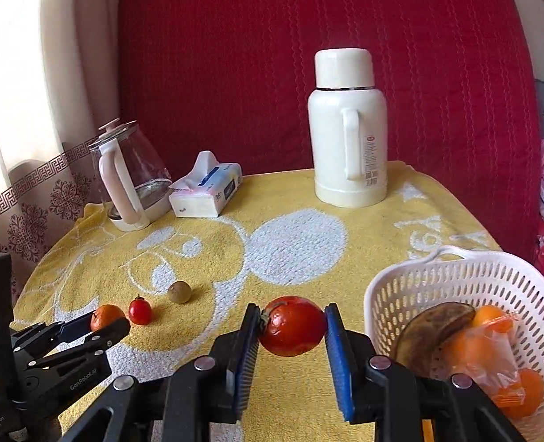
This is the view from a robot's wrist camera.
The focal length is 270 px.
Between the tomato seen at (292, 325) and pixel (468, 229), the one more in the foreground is the tomato seen at (292, 325).
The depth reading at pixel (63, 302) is 12.4 in.
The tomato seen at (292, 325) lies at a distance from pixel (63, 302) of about 15.9 in.
